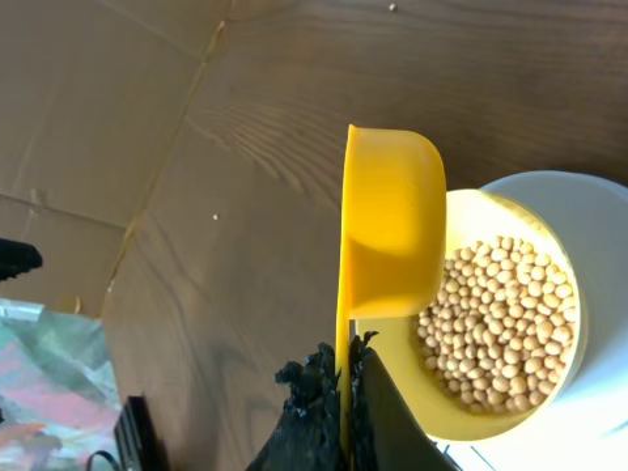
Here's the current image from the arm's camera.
Distance from camera: which is greater, the spot at pixel 431,310 or the spot at pixel 534,71?
The spot at pixel 534,71.

